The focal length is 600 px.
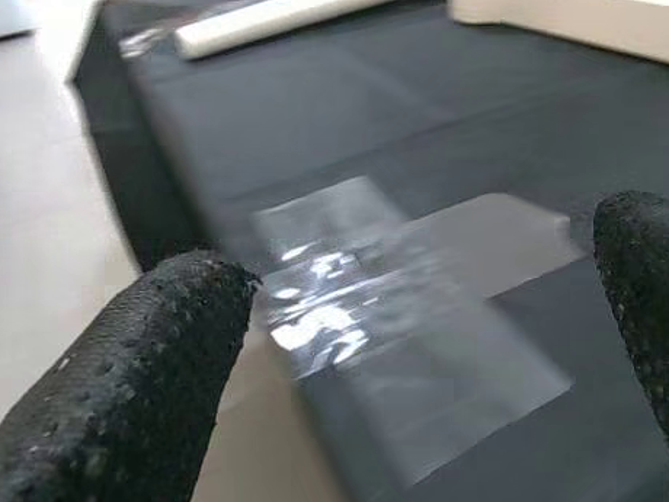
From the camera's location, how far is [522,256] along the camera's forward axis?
0.221 meters

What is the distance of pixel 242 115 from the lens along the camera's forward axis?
0.373 m

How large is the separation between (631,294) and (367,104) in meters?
0.294

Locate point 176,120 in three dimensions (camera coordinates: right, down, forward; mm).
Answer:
(-100, -84, 385)

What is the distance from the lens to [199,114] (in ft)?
1.265

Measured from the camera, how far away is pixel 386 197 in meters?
0.271

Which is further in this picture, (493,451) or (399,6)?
(399,6)

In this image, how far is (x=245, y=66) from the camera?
44.7 cm

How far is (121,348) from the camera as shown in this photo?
0.234 feet

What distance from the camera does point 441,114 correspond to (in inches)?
13.17

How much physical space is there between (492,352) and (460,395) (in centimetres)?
1.9

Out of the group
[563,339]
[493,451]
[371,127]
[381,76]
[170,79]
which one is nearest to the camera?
[493,451]

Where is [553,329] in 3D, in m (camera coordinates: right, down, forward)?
(0.071, 0.025, 0.189)

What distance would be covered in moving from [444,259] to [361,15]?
359 millimetres

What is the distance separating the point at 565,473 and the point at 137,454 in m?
0.120

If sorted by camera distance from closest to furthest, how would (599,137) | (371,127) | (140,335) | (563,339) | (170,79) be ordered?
(140,335) → (563,339) → (599,137) → (371,127) → (170,79)

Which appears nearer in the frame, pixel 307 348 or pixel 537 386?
pixel 537 386

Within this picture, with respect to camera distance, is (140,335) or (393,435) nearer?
(140,335)

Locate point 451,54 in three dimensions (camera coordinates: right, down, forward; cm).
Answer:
(8.4, -14.1, 41.1)

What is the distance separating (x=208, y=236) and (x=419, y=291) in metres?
0.115

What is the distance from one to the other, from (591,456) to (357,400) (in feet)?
0.222

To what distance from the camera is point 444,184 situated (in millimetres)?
272

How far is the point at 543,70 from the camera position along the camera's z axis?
36.7 cm
